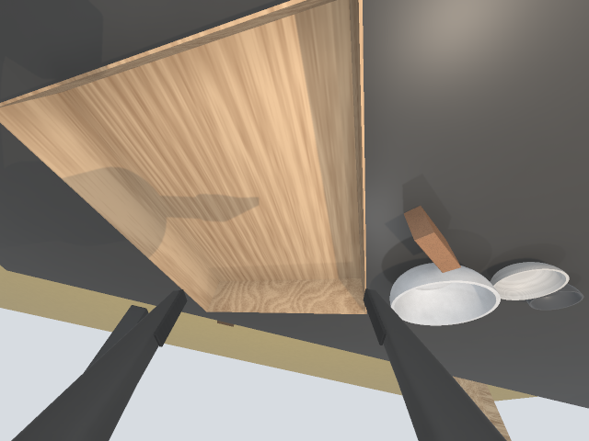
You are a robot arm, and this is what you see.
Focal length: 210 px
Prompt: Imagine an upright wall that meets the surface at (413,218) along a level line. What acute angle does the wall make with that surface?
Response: 0 degrees

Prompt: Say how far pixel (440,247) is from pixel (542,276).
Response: 22 centimeters

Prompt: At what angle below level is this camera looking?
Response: 47 degrees

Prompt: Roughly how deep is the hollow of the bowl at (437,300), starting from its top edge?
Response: 5 centimeters

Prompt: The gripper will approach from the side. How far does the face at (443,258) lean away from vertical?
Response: 90 degrees

